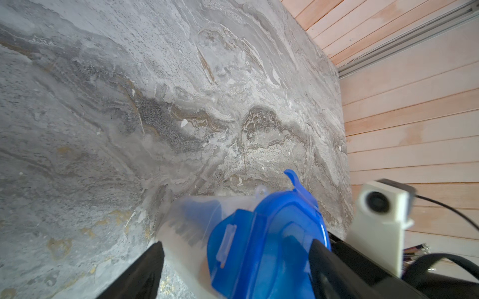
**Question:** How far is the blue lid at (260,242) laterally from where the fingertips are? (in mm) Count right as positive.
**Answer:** 13

